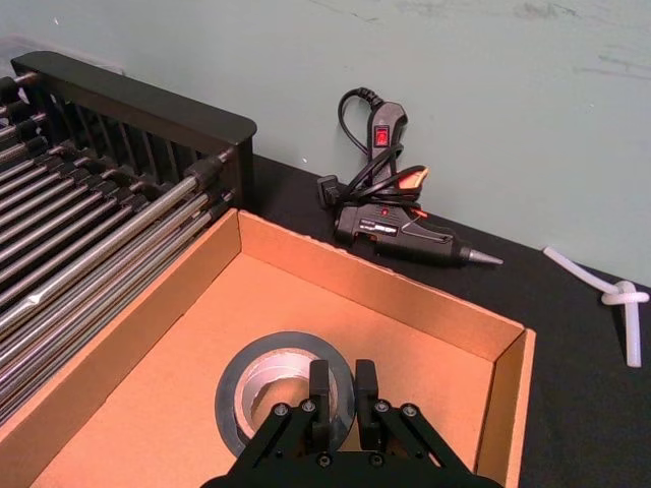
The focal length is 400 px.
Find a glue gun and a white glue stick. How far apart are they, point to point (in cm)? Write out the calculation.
Glue gun: pixel (394, 220), depth: about 29.1 cm
White glue stick: pixel (623, 301), depth: about 26.9 cm
Gap in the image plane: about 16.3 cm
Depth gap = 29.1 - 26.9 = 2.2 cm
Straight-line distance = sqrt(gap in the image plane^2 + depth gap^2) = sqrt(16.3^2 + 2.2^2) = 16.4 cm
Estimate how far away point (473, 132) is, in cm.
28.4
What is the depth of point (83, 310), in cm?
19.2
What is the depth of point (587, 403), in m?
0.234
